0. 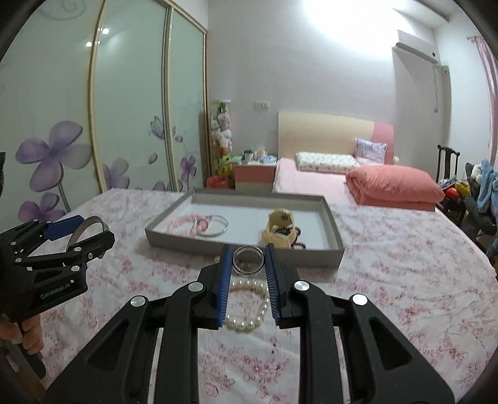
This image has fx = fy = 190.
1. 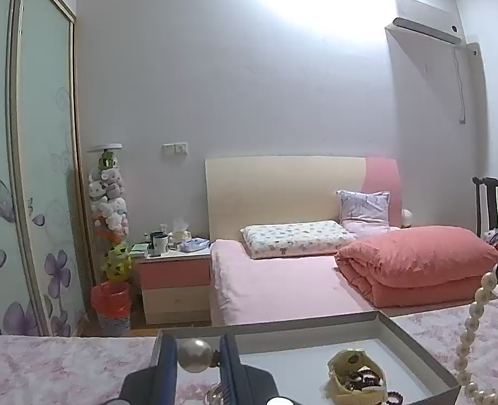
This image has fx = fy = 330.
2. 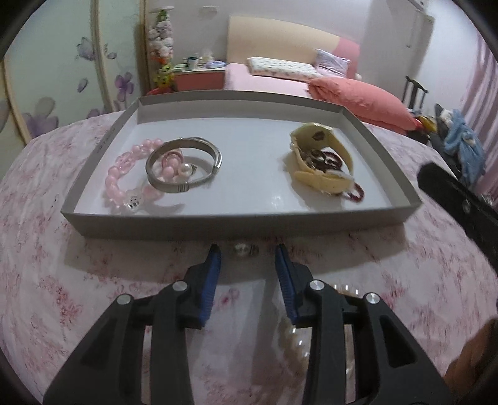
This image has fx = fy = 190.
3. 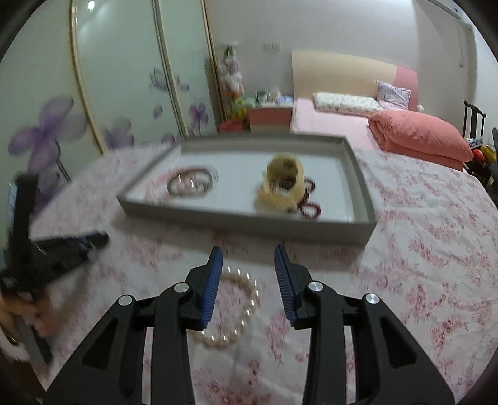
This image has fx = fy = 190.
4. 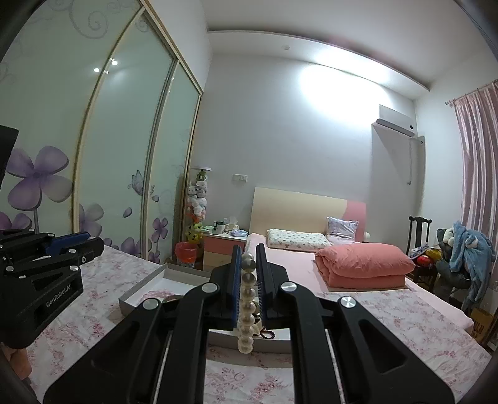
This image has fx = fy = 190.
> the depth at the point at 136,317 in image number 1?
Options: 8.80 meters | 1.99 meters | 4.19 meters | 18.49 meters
1.99 meters
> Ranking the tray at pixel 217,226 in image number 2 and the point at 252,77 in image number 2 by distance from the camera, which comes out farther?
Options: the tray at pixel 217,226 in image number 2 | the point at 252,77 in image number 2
the point at 252,77 in image number 2
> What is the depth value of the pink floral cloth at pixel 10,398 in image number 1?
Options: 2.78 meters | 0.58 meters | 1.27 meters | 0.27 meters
0.27 meters
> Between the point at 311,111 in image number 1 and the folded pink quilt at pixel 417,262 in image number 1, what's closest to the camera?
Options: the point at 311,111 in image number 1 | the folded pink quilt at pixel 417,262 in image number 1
the folded pink quilt at pixel 417,262 in image number 1
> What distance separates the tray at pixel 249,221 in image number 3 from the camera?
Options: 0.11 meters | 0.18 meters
0.18 meters
